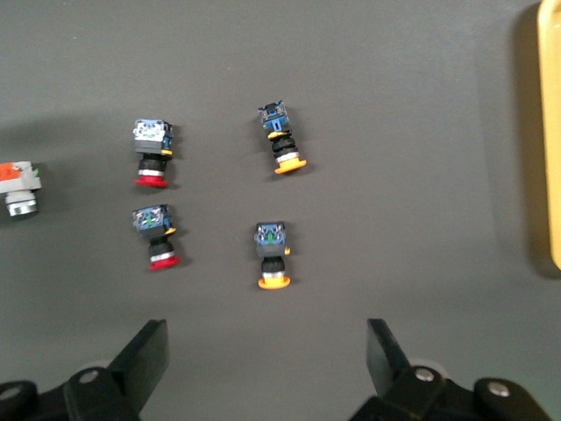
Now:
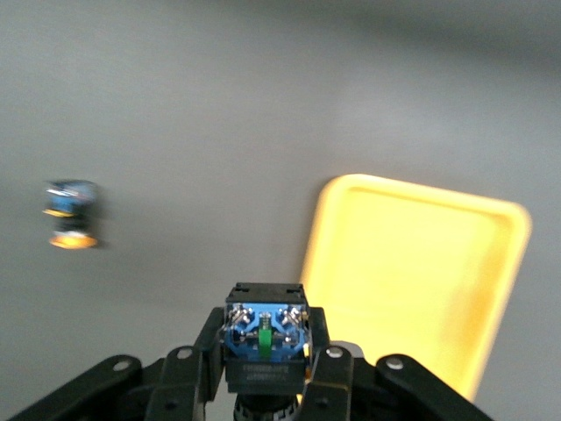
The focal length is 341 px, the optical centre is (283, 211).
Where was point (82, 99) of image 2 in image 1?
[258, 25]
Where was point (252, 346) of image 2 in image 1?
moved
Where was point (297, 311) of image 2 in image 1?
moved
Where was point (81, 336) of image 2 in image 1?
[317, 273]
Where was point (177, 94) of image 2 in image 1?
out of view
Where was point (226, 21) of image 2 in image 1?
out of view
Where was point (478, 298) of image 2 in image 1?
out of view
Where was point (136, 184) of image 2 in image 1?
[330, 91]
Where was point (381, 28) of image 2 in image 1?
out of view
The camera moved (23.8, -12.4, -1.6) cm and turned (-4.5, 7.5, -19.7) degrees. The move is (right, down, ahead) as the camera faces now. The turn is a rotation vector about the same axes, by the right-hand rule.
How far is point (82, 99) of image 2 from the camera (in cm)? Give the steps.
In image 1: (258, 25)
Lens distortion: small
Without the rotation = (258, 25) rotated by (4.5, -7.5, 19.7) degrees = (284, -17)
Disparity in x = 284 - 82 = 202 px
Pixels from centre = 284 - 283 = 1 px
Depth = (focal length * move right - pixels from centre * move ahead) / disparity = (341 * 23.8 - 1 * (-1.6)) / 202 = (8115.8 - (-1.6)) / 202 = 8117.4 / 202 = 40.2 cm
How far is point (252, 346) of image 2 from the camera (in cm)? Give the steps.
In image 1: it moved, so can't triangulate
Estimated depth ≈ 14.0 cm
